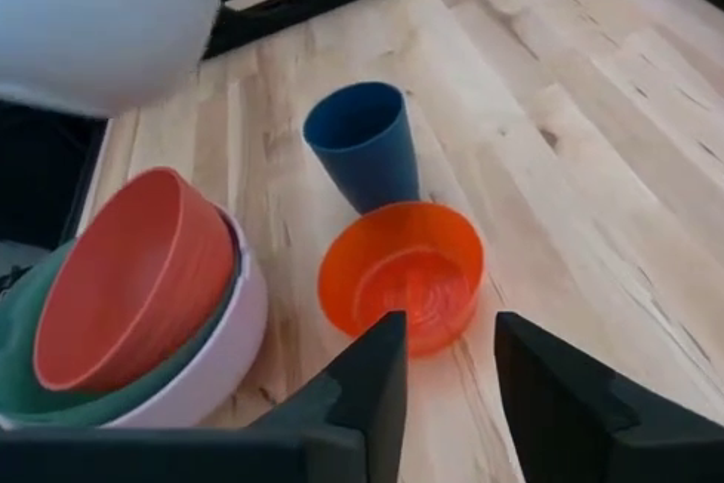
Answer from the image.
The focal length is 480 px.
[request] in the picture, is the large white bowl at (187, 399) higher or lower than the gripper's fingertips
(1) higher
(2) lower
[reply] 2
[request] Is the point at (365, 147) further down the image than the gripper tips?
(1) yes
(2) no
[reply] 2
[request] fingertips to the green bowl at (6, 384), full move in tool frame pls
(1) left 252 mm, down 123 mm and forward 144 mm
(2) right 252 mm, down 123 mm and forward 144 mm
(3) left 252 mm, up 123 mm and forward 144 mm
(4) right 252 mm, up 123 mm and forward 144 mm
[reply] 1
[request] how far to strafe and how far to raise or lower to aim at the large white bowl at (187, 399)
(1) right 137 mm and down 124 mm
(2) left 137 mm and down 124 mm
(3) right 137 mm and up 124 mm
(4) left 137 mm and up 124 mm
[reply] 2
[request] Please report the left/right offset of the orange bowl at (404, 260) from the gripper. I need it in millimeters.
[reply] Left 11 mm
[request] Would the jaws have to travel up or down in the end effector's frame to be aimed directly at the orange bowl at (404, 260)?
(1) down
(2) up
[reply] 1
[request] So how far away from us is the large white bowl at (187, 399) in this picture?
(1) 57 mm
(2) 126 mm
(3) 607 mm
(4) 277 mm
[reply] 4
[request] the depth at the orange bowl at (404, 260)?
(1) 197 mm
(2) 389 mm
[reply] 2
